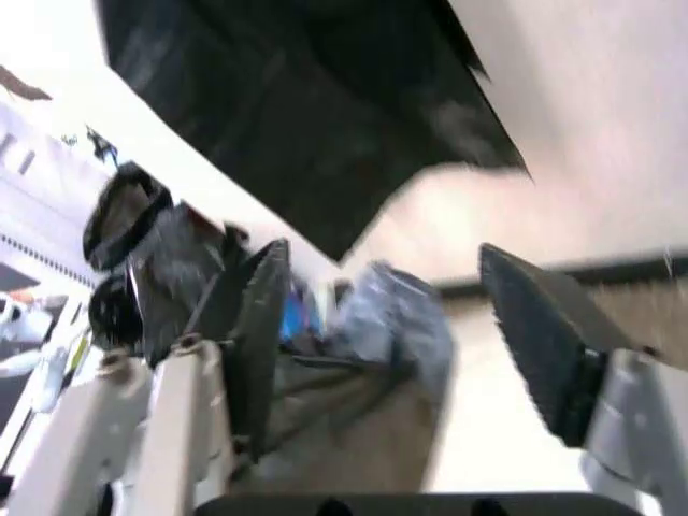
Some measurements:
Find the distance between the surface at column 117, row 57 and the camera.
The surface at column 117, row 57 sits about 33.3 centimeters away.
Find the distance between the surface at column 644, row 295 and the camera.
The surface at column 644, row 295 sits about 51.5 centimeters away.
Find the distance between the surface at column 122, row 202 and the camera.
The surface at column 122, row 202 sits about 108.2 centimeters away.
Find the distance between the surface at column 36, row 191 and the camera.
The surface at column 36, row 191 sits about 108.7 centimeters away.
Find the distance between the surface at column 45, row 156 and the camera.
The surface at column 45, row 156 sits about 110.5 centimeters away.
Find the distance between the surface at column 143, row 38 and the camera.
The surface at column 143, row 38 sits about 32.5 centimeters away.
